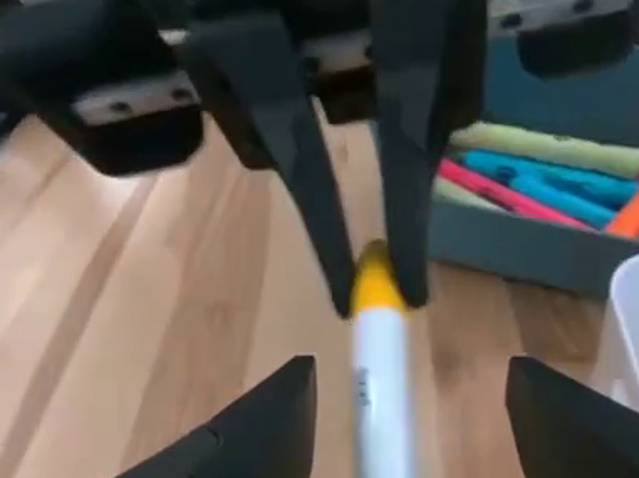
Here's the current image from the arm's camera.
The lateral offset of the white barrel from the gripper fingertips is 0.007 m left.
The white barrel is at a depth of 0.096 m.
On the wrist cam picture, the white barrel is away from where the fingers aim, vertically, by 0.003 m down.
